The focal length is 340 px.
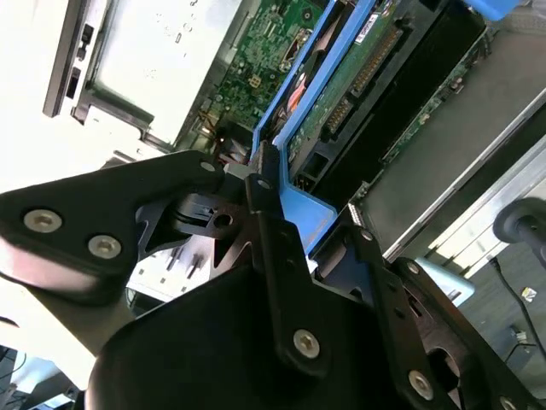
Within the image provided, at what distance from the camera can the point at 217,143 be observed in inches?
14.55

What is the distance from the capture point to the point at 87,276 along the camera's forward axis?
0.212ft

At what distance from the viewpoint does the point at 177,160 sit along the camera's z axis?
10.7 centimetres

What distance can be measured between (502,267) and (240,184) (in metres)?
1.95

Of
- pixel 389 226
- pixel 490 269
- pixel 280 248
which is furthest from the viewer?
pixel 490 269

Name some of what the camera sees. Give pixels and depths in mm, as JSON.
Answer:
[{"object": "disk", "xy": [358, 77], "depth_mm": 125}]

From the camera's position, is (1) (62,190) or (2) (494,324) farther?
(2) (494,324)

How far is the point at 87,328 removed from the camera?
0.212 ft

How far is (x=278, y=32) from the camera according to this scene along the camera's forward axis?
0.38m

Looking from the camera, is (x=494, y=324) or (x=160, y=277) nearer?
(x=160, y=277)

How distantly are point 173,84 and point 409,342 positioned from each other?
25.4cm

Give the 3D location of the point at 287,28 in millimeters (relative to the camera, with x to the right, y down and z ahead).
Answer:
(18, -193, 374)

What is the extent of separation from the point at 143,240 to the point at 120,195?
0.02 metres

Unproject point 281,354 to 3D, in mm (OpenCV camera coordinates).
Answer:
(2, 28, 63)

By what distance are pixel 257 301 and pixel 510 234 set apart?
584 millimetres

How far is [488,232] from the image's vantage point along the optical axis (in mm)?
535

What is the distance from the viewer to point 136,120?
0.28m

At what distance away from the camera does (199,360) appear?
2.41 inches
